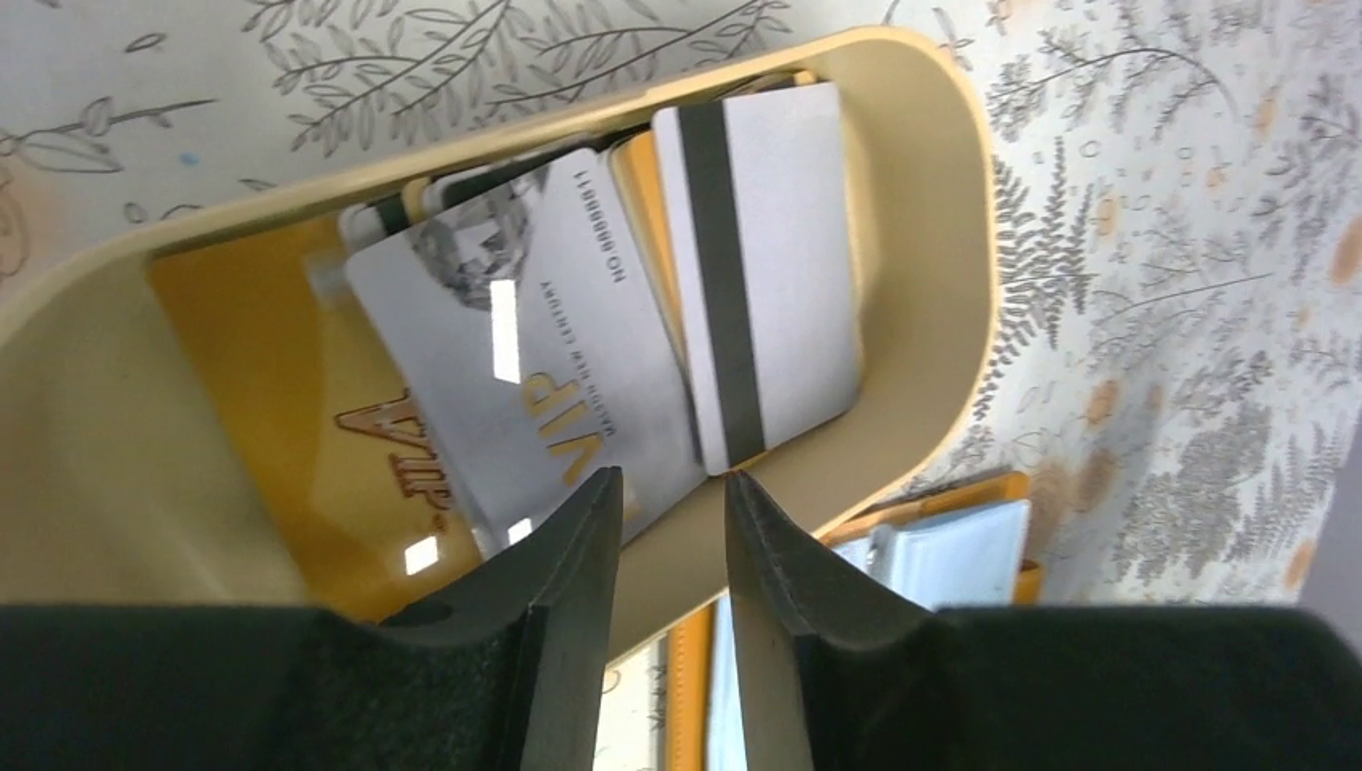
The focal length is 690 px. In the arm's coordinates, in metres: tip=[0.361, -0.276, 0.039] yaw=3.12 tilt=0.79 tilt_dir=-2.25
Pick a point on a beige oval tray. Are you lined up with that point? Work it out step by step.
Beige oval tray: pixel (134, 522)
Where the gripper would land if lowered vertically: (641, 458)
Offset right in the image ≈ -0.095 m
Offset up in the image ≈ 0.004 m
Image right, in the arm's axes = (cos(yaw), sin(yaw)) = (cos(3.12), sin(3.12)) = (-1.000, 0.022)
Image up, in the arm's axes = (-sin(yaw), cos(yaw)) = (-0.022, -1.000)
Move = offset right · image right + offset up · image up = -0.095 · (-1.000, 0.022) + 0.004 · (-0.022, -1.000) = (0.095, -0.006) m
New position = tip + move = (0.361, -0.276) + (0.095, -0.006) = (0.456, -0.282) m
Distance to move = √(0.095² + (-0.006)²) = 0.095 m
Lined up (within 0.02 m)? 0.095 ≥ 0.02, so no
